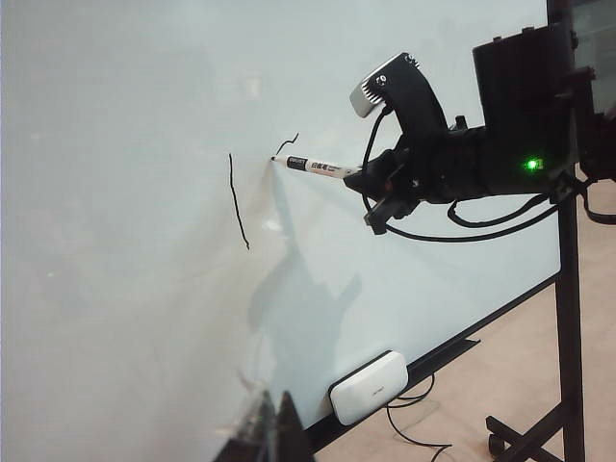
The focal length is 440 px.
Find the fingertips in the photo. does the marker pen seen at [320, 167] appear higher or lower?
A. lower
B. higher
B
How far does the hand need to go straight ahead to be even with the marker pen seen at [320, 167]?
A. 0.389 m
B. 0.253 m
A
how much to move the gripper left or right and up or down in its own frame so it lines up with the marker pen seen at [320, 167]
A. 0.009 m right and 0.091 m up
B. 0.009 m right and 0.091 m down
B
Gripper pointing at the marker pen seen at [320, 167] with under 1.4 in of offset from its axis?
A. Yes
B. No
B
